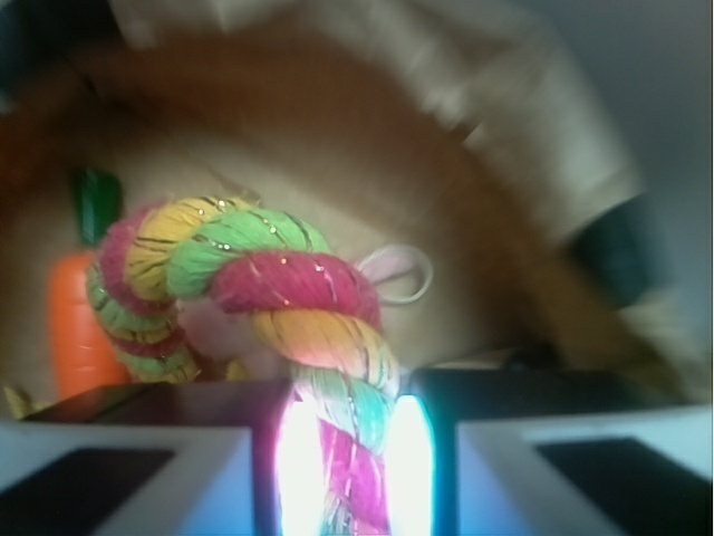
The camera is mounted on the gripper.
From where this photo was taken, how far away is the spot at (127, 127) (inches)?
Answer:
about 6.6 in
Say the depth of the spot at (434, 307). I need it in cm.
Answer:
about 18.0 cm
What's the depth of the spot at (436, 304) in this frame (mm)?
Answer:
about 181 mm
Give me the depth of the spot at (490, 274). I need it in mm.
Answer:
about 186 mm
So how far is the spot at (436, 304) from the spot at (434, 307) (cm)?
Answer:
about 0.2 cm
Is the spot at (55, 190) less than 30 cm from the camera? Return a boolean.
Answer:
true
